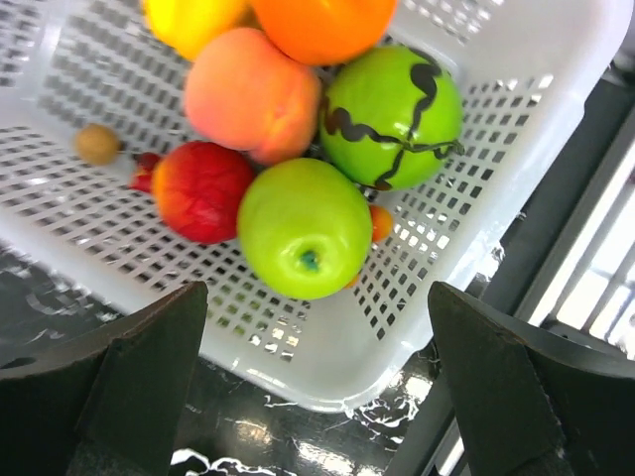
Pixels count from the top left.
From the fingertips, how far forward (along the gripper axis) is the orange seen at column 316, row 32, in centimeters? 12.2 centimeters forward.
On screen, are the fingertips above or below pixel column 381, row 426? In the image, the fingertips are above pixel column 381, row 426.
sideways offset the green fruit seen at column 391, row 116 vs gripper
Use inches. About 1.5 inches to the right, I think.
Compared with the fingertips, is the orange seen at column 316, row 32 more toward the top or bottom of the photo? The orange seen at column 316, row 32 is nearer the top of the photo than the fingertips.
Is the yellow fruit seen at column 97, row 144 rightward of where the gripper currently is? No.
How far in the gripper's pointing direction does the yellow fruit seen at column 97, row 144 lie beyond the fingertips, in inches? About 5.6 inches, forward only.
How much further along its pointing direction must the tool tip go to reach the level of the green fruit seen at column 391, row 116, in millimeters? Around 91 millimeters to go.
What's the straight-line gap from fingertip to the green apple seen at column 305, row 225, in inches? Distance is 2.3 inches.
